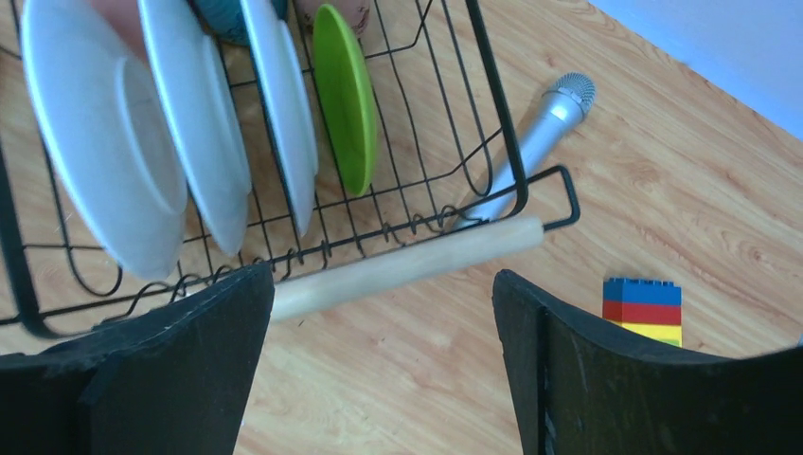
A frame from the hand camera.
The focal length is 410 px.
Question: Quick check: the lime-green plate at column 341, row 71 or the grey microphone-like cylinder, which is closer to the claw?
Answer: Should be the lime-green plate.

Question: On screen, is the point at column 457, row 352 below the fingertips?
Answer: Yes.

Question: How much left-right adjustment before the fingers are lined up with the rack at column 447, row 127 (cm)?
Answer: About 5.7 centimetres right, I think.

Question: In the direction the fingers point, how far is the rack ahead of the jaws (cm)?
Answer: Estimated 26.7 centimetres.

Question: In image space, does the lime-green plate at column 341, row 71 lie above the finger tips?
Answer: Yes.

